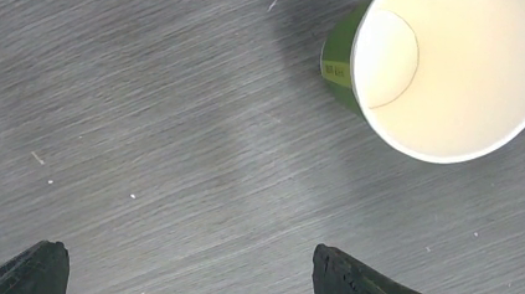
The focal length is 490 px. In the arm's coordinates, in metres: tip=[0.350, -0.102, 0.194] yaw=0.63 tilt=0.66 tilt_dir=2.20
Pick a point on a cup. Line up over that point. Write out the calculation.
Cup: pixel (448, 62)
Spot straight below the gripper: (190, 161)
Offset right in the picture ~ 0.145 m
Offset up in the picture ~ 0.064 m
Picture right, in the arm's axes = (cos(yaw), sin(yaw)) = (cos(0.63), sin(0.63)) = (0.808, 0.589)
Picture up, in the arm's axes = (-sin(yaw), cos(yaw)) = (-0.589, 0.808)
Move = offset right * picture right + offset up * picture up = 0.145 * (0.808, 0.589) + 0.064 * (-0.589, 0.808) = (0.079, 0.137) m
New position = tip + move = (0.350, -0.102) + (0.079, 0.137) = (0.429, 0.035) m
Length of the move = sqrt(0.079**2 + 0.137**2) = 0.158 m
Lined up before moving (within 0.02 m)? 0.158 >= 0.02, so no
